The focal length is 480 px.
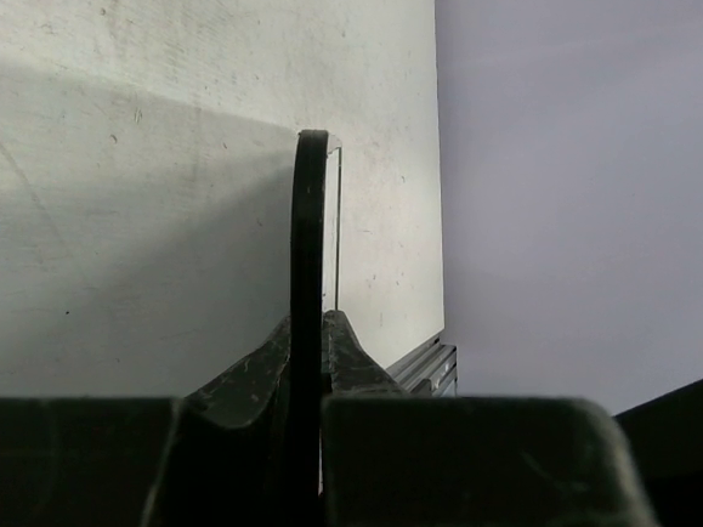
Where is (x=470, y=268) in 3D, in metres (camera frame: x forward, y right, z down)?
(0.851, 0.210, 0.010)

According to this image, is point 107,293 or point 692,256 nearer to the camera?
point 107,293

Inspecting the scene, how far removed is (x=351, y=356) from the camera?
103 millimetres

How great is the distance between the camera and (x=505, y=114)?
32.10 inches

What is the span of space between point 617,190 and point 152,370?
76.1cm

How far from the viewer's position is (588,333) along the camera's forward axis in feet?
2.589

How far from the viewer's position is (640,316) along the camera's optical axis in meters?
0.759

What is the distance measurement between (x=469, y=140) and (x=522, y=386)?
44.0cm

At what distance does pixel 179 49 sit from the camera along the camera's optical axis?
250 mm

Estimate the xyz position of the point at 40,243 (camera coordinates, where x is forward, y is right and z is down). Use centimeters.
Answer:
(17.9, -12.1, -0.8)

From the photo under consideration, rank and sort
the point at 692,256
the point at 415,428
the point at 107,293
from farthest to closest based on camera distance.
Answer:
the point at 692,256 > the point at 107,293 > the point at 415,428

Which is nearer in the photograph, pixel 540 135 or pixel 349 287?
pixel 349 287

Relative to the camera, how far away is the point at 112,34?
211mm

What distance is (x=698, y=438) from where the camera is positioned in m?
0.115

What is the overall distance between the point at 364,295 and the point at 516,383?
0.478 m

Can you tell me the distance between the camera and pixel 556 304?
31.68 inches

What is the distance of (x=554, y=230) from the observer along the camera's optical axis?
2.618 feet

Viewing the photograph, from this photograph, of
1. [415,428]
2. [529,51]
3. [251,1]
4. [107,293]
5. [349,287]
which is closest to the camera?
[415,428]

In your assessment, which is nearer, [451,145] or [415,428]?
[415,428]

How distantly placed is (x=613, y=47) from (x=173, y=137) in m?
0.766

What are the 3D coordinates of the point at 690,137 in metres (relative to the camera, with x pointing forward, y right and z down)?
(0.724, 0.506, -0.188)

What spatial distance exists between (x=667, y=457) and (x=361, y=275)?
37.4cm

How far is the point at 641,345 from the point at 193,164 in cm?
76.2
